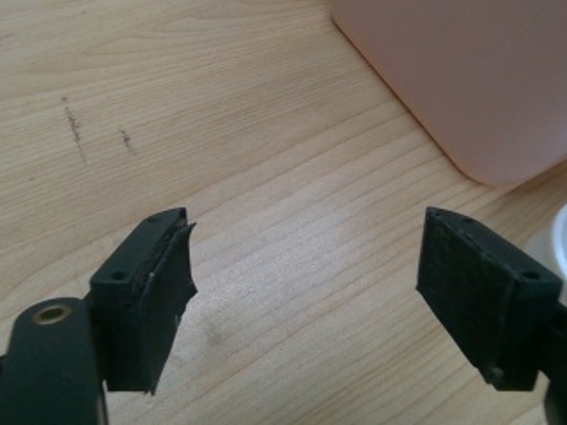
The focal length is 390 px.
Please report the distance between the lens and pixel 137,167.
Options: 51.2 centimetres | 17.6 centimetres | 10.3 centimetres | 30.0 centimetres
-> 17.6 centimetres
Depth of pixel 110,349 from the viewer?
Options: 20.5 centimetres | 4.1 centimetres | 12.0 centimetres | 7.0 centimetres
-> 7.0 centimetres
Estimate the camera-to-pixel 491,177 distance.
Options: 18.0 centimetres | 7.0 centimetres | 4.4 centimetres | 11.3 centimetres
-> 18.0 centimetres
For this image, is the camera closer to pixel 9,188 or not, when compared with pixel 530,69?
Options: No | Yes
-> No
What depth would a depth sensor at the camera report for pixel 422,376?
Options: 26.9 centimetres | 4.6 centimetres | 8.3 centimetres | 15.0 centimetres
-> 15.0 centimetres
